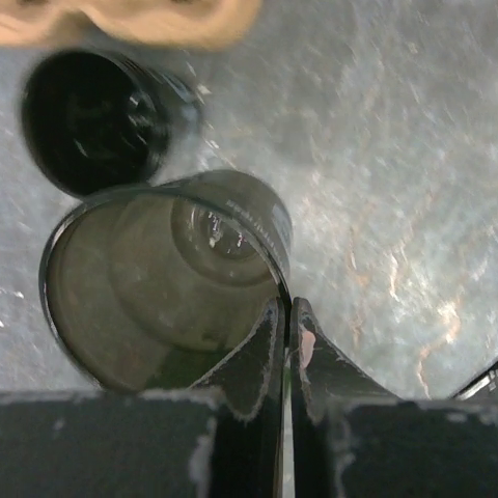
**Question:** how far is the brown pulp carrier tray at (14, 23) in front of gripper along the direction its pointing
(in centimetres)
**Answer:** 20 cm forward.

**Question:** Is the brown pulp carrier tray on the gripper's right or left side?
**Answer:** Confirmed: left.

